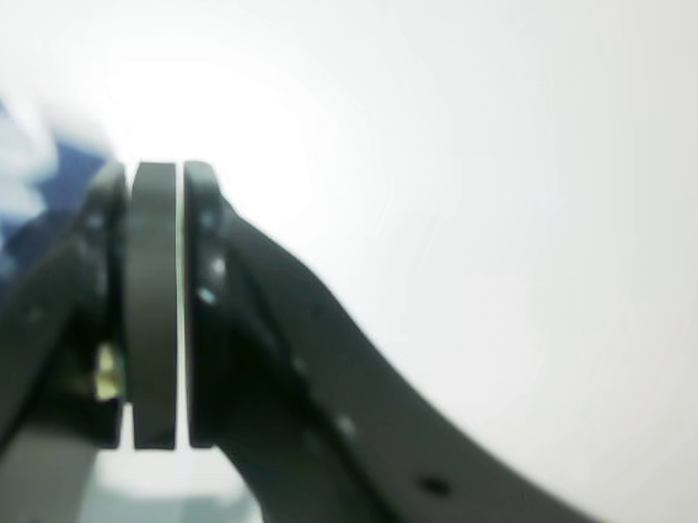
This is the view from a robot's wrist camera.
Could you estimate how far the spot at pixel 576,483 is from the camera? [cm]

Depth: 26.7 cm.

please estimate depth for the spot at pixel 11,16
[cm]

I'd say 16.7 cm.

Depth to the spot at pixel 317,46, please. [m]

Looks like 0.211 m.

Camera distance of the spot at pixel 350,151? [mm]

Close to 217 mm.

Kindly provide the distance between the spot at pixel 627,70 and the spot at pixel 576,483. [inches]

Estimated: 6.0 in.

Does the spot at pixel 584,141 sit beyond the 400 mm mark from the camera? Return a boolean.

false

